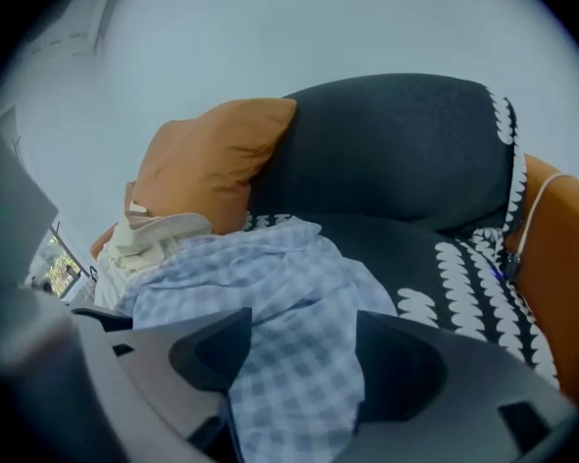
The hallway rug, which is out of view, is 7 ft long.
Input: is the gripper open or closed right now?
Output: The gripper is open.
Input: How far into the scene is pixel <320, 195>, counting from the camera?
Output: Approx. 271 millimeters
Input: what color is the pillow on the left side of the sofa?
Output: Orange-brown
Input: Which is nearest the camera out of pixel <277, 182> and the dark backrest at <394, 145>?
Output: The dark backrest at <394, 145>
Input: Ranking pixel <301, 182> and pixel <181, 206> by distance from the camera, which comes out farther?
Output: Pixel <301, 182>
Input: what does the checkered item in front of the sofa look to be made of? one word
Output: Fabric
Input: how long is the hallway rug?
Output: The hallway rug is 7 ft long.
